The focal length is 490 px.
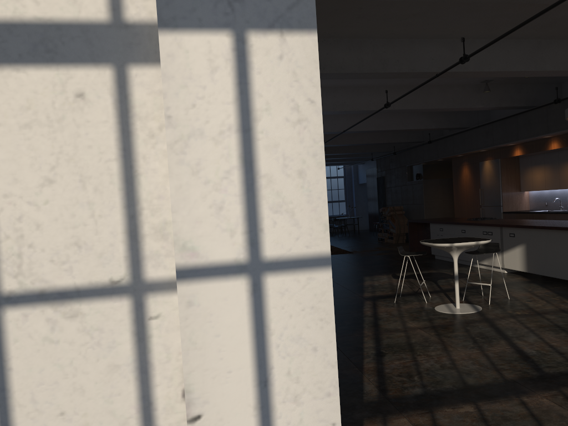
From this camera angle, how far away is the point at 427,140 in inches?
663

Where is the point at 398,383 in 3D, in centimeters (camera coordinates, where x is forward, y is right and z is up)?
(416, 79, -135)

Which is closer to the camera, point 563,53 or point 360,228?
point 563,53

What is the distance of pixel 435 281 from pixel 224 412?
822cm

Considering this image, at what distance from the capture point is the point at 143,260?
135 cm

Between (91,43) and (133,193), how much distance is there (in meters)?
0.41

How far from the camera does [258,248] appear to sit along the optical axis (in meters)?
1.27

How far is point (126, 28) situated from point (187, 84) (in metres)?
0.28

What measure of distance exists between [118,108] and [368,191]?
2395 centimetres

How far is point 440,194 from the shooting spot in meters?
16.5

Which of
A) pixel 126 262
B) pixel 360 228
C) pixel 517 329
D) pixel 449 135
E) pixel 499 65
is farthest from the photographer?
pixel 360 228

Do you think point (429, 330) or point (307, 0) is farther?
point (429, 330)

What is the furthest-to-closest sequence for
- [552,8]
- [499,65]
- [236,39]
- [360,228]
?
[360,228] > [499,65] > [552,8] > [236,39]

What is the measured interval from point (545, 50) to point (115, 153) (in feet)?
27.3

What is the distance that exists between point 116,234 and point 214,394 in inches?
19.7

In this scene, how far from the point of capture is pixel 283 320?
1.29 metres

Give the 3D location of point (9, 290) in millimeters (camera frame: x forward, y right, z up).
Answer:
(1283, -772, -176)

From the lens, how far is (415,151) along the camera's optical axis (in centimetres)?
1678

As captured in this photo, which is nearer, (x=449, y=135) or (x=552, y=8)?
(x=552, y=8)

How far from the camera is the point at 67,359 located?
132 centimetres

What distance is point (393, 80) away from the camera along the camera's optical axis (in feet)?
32.8

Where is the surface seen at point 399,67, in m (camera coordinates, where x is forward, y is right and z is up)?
(7.42, 1.43, 2.35)

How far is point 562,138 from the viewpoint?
10.6 meters
